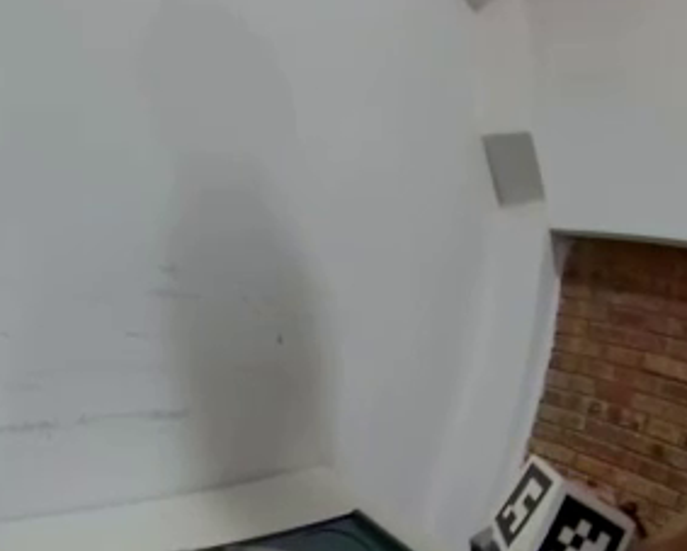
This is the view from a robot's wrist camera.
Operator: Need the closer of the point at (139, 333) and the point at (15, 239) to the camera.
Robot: point at (15, 239)
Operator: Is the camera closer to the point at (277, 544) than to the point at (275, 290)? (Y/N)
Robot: Y.
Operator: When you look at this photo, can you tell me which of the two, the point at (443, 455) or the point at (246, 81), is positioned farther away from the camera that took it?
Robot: point at (443, 455)
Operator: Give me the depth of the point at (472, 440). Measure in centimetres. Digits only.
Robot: 111.5
